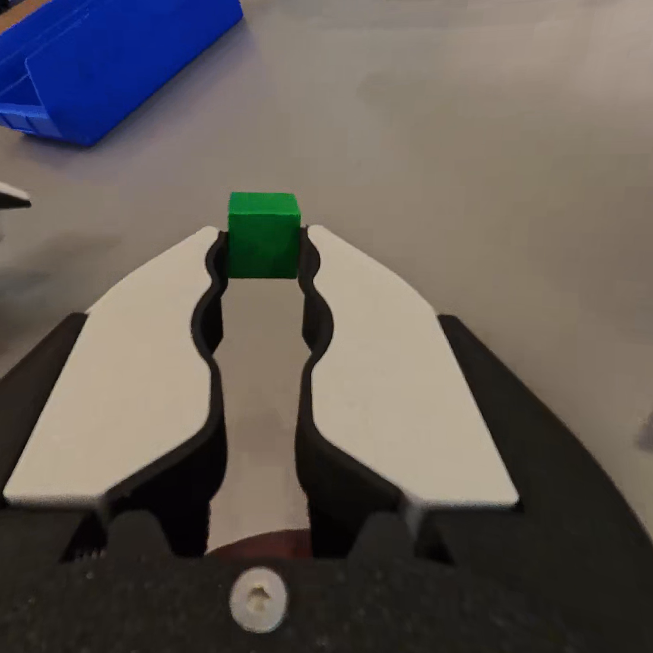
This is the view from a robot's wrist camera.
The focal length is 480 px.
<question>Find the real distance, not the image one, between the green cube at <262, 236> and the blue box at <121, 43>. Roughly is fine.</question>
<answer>18 inches</answer>
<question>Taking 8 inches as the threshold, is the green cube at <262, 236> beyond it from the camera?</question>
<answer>no</answer>
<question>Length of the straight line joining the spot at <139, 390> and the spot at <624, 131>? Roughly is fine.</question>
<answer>11 inches</answer>
